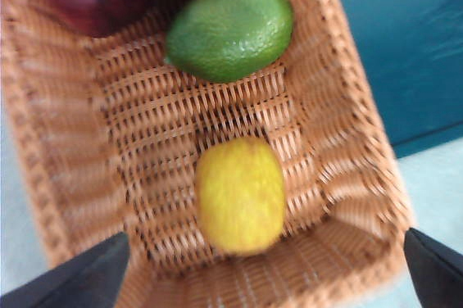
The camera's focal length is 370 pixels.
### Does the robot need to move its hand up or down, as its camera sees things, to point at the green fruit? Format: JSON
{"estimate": "up"}

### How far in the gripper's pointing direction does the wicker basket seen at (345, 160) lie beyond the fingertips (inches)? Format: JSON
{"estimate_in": 4.4}

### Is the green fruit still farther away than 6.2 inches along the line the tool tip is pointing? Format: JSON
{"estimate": false}

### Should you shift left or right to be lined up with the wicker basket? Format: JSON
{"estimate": "right"}

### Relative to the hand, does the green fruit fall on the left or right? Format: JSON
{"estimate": "left"}

